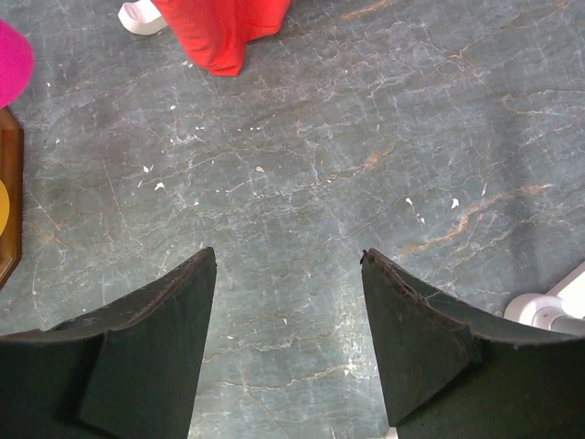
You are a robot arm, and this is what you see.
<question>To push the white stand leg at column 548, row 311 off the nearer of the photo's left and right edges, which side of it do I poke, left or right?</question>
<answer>Left</answer>
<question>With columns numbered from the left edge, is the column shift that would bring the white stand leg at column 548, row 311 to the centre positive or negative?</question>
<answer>Negative</answer>
